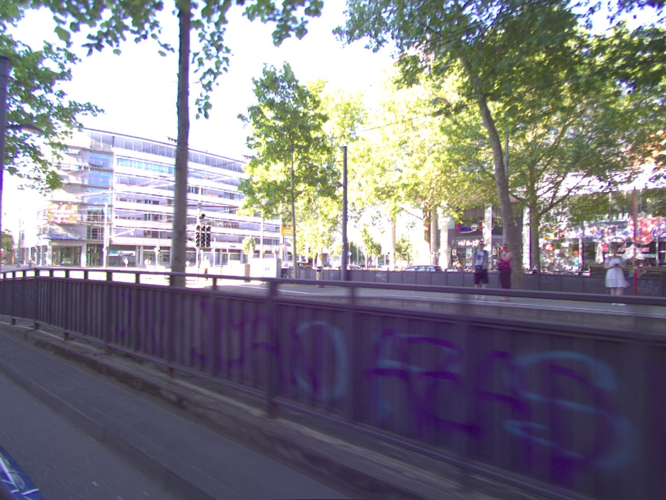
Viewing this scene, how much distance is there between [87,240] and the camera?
7480cm

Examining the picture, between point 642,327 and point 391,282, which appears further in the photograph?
point 391,282

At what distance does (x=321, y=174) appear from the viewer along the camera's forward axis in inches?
908

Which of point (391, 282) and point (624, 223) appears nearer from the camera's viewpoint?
point (391, 282)

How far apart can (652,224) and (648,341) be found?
50.6 m

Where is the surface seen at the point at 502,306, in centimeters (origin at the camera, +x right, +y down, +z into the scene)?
(457, 149, 1130)

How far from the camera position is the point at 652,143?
23782 millimetres

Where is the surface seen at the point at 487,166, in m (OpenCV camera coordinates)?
(13.69, -7.16, 37.09)

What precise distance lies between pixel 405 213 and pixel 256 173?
16.9 metres

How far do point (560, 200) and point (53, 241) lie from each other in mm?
78735

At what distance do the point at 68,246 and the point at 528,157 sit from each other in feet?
263

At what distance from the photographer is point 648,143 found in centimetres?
2771

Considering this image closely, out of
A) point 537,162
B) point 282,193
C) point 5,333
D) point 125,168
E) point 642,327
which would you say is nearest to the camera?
point 5,333

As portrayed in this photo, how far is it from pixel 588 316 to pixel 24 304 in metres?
11.8

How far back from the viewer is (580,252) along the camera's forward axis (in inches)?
2041

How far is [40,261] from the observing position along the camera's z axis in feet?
252

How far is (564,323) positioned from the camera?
33.8 feet

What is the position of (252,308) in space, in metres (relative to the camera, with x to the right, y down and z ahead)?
(-2.47, 1.76, 12.78)

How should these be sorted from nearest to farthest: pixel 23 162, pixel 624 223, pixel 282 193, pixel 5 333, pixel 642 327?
1. pixel 5 333
2. pixel 642 327
3. pixel 23 162
4. pixel 282 193
5. pixel 624 223

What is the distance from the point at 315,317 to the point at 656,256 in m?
52.5

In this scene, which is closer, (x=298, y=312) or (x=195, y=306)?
(x=298, y=312)

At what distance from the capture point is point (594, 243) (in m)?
51.7

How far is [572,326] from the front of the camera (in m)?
10.0
